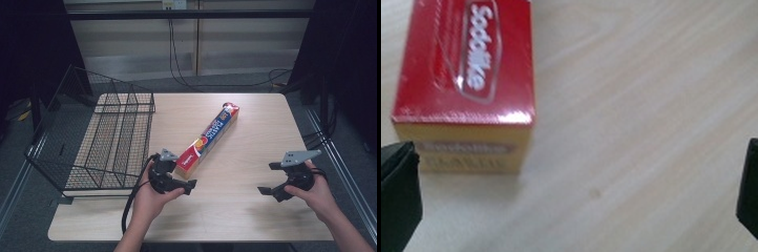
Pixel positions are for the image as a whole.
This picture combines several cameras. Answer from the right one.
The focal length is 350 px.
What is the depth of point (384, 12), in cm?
20.7
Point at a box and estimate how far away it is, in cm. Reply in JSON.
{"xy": [466, 96], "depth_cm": 13.0}
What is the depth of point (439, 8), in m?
0.145
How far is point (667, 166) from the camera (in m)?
0.193
